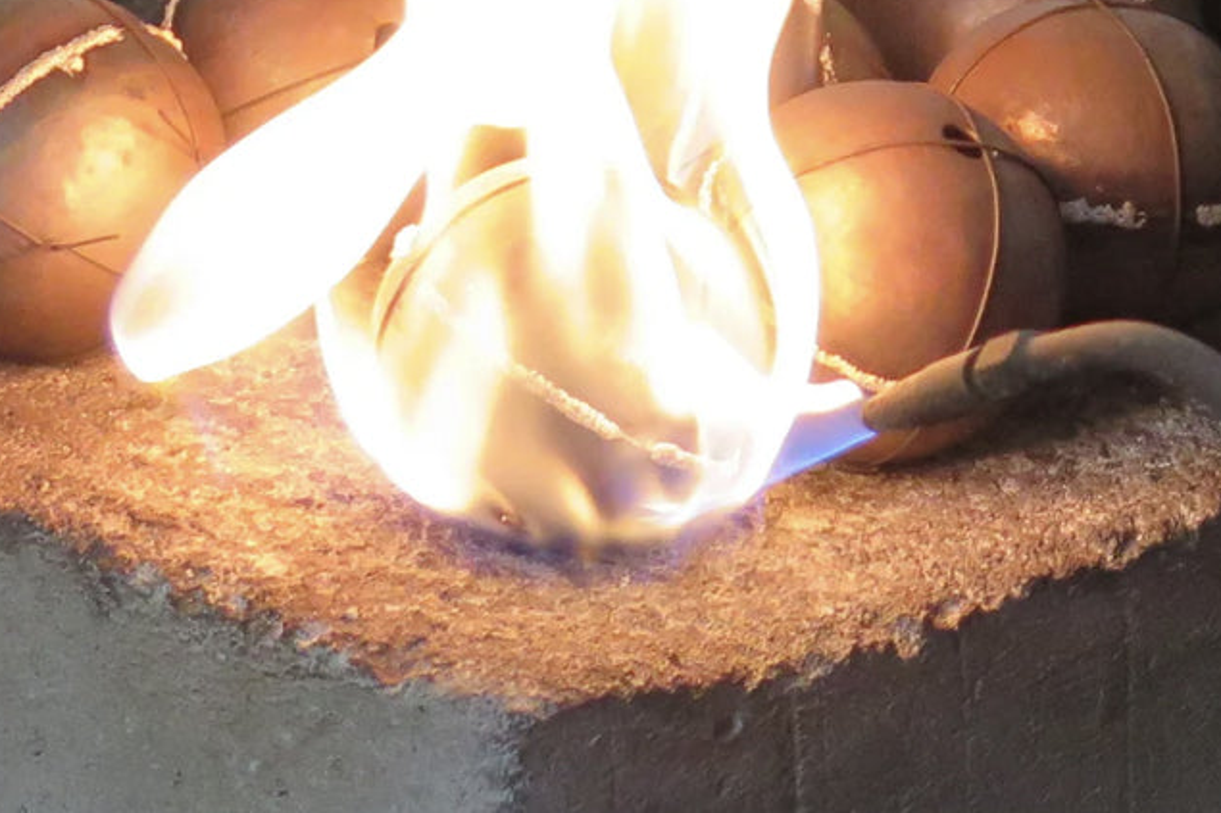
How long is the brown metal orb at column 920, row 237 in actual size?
around 7.4 centimeters
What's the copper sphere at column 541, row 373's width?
7.6 centimeters
